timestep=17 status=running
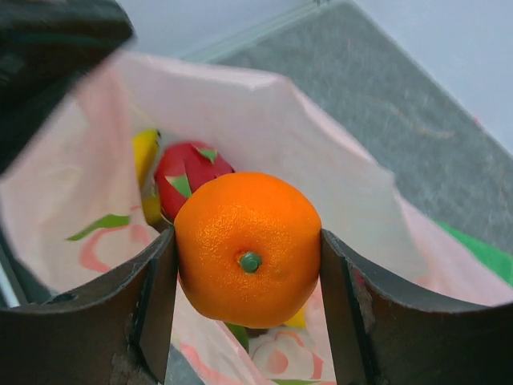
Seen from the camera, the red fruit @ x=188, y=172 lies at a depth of 335mm.
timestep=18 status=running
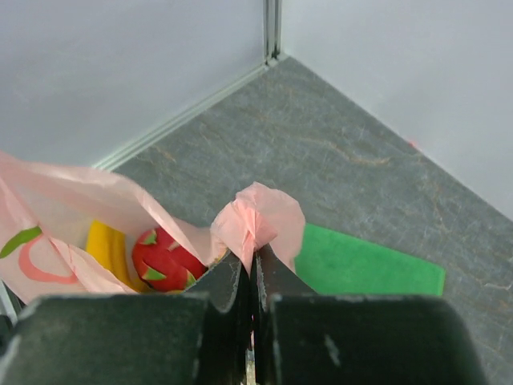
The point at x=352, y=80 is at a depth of 645mm.
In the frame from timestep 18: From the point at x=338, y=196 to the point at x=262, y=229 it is 478mm.
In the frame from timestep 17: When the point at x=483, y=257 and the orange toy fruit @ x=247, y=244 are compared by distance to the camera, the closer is the orange toy fruit @ x=247, y=244.
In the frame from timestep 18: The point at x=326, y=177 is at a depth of 590mm.
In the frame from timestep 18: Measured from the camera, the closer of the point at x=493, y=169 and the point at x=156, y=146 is the point at x=493, y=169.
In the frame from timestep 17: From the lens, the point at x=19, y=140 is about 110mm away.
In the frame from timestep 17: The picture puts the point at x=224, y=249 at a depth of 118mm.
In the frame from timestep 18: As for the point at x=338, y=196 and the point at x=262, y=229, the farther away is the point at x=338, y=196.
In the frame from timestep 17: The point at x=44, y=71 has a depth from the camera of 101mm.
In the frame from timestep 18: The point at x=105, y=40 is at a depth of 520mm.
